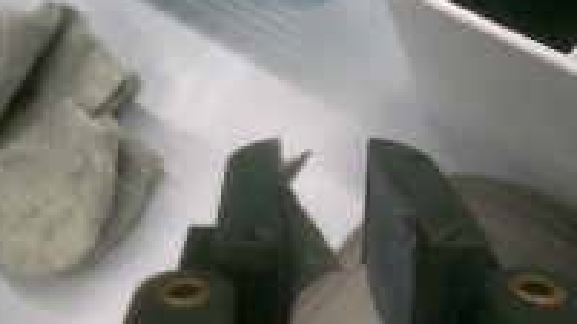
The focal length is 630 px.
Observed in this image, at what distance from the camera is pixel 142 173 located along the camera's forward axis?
0.21 m

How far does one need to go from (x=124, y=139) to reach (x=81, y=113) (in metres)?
0.02

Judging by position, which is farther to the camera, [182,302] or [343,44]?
[343,44]

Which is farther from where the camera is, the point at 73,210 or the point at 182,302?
the point at 73,210

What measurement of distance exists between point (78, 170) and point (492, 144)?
13.8cm

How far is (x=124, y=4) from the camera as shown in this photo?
270 millimetres

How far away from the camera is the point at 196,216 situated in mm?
212

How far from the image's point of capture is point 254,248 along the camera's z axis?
0.08 metres

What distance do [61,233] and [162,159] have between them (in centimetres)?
4.3

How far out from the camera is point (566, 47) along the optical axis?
0.492ft

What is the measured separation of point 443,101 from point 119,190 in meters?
0.11

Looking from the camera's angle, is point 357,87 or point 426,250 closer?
point 426,250

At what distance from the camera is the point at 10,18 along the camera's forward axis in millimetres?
209

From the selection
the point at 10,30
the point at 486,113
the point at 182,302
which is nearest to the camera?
the point at 182,302

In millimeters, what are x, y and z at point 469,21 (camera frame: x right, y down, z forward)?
(35, -28, 123)

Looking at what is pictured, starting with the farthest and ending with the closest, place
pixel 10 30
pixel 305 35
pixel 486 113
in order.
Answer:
1. pixel 305 35
2. pixel 10 30
3. pixel 486 113

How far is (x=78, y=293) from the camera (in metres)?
0.21

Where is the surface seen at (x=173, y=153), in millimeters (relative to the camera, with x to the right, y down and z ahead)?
(-42, -3, 226)

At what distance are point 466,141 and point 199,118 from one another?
0.10 m

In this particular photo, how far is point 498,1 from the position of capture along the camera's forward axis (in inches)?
6.09

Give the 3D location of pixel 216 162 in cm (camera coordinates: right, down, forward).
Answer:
(-2.6, 0.0, 21.9)

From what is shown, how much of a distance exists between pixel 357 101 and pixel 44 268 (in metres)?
0.12

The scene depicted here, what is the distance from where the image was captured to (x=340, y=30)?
0.23 m
